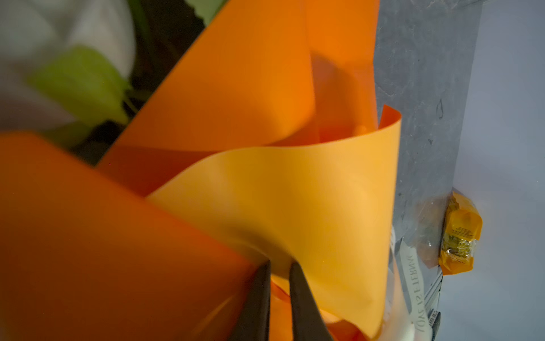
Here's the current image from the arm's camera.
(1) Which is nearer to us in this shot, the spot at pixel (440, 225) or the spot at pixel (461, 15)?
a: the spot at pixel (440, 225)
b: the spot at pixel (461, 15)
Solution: b
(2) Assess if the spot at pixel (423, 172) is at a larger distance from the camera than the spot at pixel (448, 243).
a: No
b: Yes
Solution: a
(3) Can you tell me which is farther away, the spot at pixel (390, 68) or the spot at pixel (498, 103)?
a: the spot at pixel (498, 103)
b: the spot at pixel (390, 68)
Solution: a
